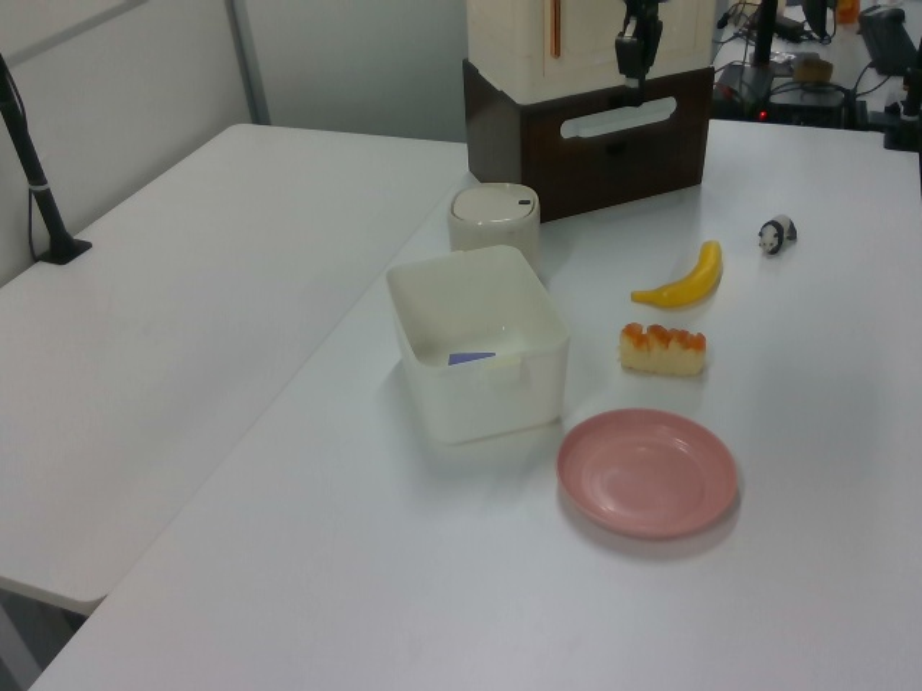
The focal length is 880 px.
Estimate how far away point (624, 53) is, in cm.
104.9
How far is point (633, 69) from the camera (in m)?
1.078
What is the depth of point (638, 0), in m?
1.030
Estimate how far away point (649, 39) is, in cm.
106.5
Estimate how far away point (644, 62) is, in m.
1.090
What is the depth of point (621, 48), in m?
1.042
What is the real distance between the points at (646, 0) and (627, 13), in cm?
2.6
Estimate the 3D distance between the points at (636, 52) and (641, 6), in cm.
5.2
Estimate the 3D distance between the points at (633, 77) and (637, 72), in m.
0.017
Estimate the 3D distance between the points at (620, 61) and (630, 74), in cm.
2.6
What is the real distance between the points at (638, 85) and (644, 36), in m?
0.063
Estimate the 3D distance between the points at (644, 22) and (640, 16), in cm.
1.6
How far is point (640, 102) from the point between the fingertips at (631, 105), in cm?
1.4
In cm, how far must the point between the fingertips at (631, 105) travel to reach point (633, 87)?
2.9
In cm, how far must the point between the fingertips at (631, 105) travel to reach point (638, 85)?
3.0
